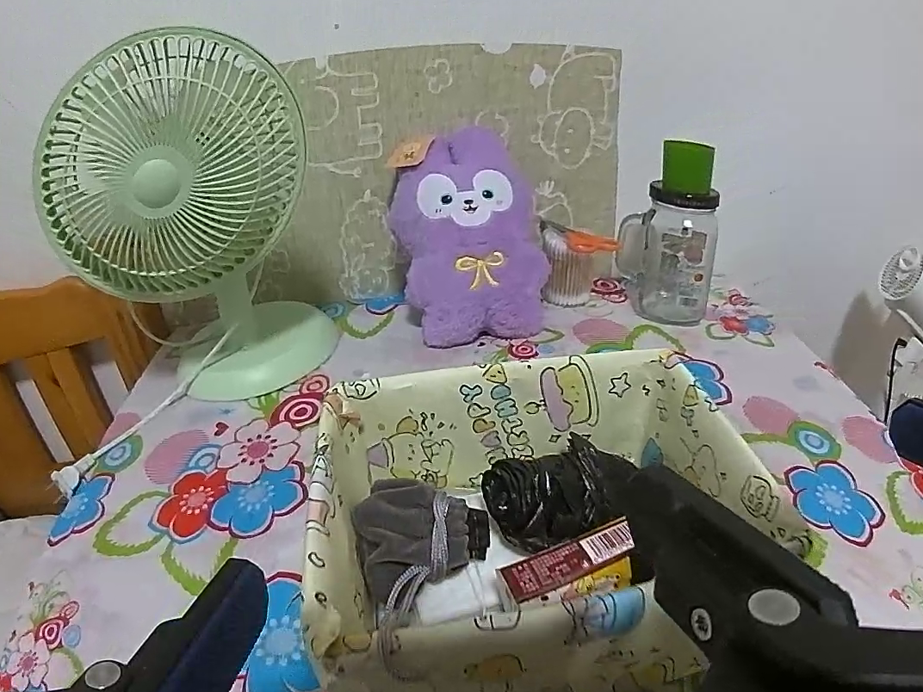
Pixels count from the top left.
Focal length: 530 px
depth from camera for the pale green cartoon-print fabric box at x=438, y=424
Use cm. 29.0 centimetres
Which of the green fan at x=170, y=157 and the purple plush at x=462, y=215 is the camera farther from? the purple plush
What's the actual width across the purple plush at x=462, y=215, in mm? 129 millimetres
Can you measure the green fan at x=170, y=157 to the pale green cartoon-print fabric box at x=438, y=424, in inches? 10.1 inches
